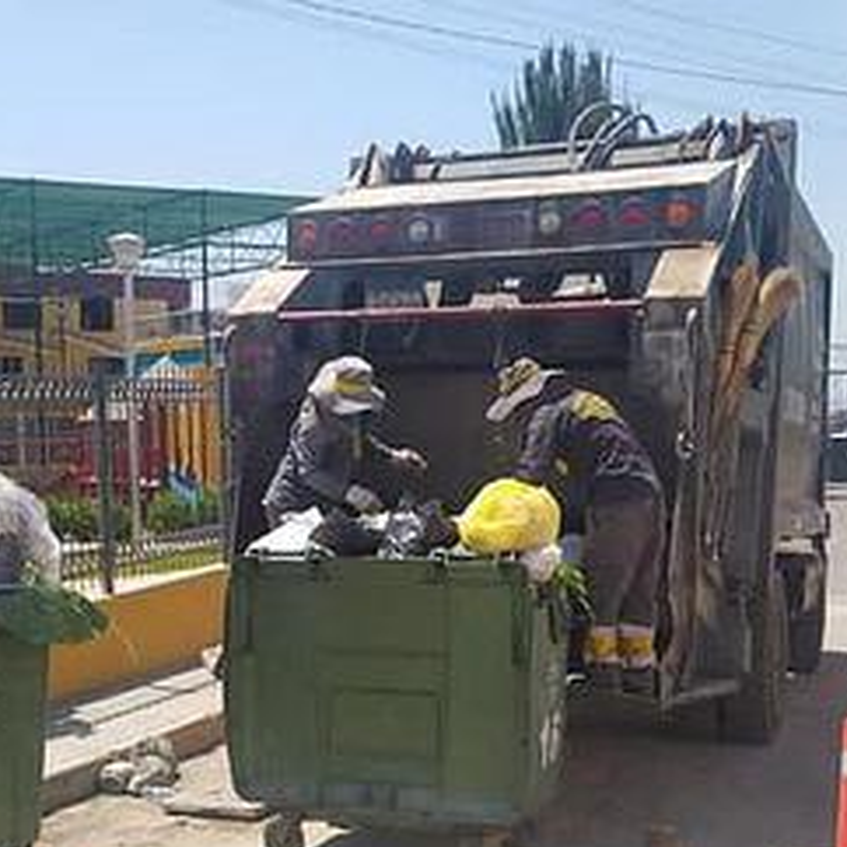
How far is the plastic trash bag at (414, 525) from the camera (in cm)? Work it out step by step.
Opposite edges: (379, 547), (456, 527)
Actual span ≈ 30.8 cm
Span in the image = √((456 - 379)² + (547 - 527)²) = 80 px
Focal length ≈ 1660 px
Distance = focal length · actual span / span in the image = 1660 · 30.8 / 80 = 639.1 cm
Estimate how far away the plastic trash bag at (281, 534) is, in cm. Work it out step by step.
Opposite edges: (244, 552), (323, 516)
Actual span ≈ 34.8 cm
Span in the image = √((323 - 244)² + (552 - 516)²) = 87 px
Distance = focal length · actual span / span in the image = 1660 · 34.8 / 87 = 664.0 cm
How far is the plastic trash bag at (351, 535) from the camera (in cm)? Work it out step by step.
Opposite edges: (308, 537), (384, 537)
Actual span ≈ 29.7 cm
Span in the image = 384 - 308 = 76 px
Distance = focal length · actual span / span in the image = 1660 · 29.7 / 76 = 648.7 cm
